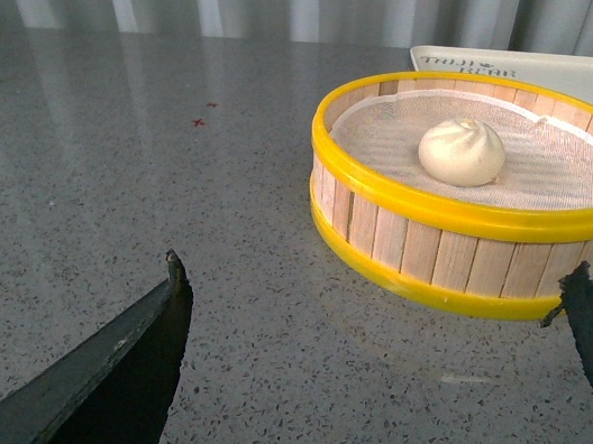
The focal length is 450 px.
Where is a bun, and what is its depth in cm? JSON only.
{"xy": [462, 151], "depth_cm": 28.8}
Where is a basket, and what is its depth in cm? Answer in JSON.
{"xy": [480, 255], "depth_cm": 21.6}
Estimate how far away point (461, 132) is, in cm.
29.2
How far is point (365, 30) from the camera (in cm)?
72.3
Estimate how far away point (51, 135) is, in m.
0.402
